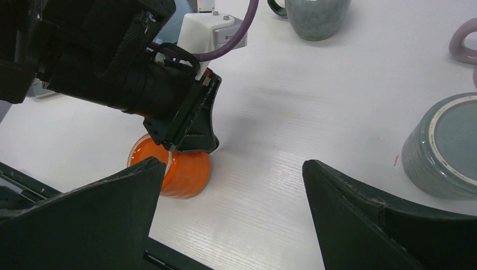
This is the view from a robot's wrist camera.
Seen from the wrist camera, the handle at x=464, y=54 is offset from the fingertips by 302 mm to the right.
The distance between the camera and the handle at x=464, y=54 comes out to 317 mm.
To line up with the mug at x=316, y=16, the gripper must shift right.
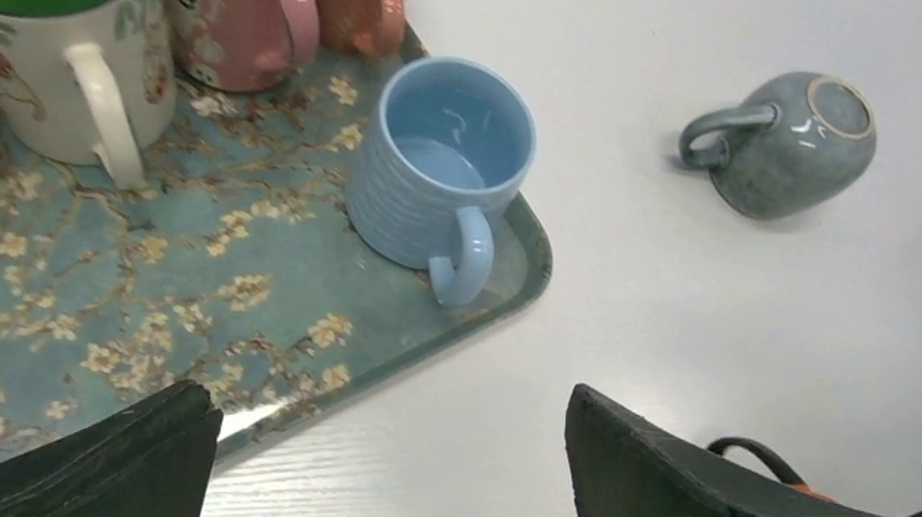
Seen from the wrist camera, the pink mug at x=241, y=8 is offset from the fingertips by 89 mm to the left.
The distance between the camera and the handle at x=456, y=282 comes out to 353 mm.
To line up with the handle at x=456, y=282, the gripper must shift right.
